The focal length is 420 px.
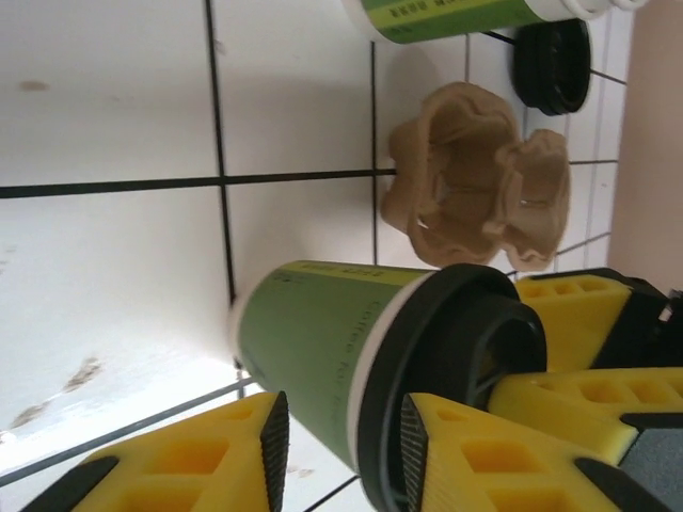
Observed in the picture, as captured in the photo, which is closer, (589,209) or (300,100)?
(300,100)

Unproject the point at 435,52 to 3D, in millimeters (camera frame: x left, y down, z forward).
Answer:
(-64, -136, 277)

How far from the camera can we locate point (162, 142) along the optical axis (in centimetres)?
16.8

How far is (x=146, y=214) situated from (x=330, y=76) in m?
0.12

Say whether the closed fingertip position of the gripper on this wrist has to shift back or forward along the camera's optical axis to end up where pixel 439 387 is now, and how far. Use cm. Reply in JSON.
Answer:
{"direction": "forward", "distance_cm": 2.2}

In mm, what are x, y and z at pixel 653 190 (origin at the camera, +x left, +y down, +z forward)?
(-452, -98, 601)

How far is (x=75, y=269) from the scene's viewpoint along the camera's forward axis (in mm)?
154

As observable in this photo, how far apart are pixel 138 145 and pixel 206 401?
4.65 inches

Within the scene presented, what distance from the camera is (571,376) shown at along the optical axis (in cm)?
13.2

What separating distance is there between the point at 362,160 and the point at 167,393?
15.8 cm

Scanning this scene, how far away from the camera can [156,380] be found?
0.592 ft

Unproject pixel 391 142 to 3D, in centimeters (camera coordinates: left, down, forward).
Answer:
(-3.1, -7.1, 25.6)

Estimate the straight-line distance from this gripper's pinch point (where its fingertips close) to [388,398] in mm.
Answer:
27

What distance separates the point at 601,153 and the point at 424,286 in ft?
1.70

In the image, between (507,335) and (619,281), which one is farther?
(619,281)

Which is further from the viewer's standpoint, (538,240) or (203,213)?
(538,240)

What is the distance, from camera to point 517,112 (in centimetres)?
36.2

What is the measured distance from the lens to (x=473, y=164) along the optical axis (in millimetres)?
281

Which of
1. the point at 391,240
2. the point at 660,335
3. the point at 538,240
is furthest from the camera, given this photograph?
the point at 538,240

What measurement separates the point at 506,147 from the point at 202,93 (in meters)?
0.19

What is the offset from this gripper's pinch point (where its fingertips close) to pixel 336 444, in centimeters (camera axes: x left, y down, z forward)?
(0.2, 2.6, 4.3)

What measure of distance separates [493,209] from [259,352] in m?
0.18

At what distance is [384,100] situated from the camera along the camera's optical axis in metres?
0.25

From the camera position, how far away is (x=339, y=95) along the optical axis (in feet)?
0.74

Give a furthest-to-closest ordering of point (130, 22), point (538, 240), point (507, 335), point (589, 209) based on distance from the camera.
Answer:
point (589, 209) → point (538, 240) → point (130, 22) → point (507, 335)

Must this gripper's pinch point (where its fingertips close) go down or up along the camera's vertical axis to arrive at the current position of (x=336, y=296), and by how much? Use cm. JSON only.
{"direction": "up", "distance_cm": 2.0}

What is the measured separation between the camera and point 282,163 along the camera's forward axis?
0.683ft
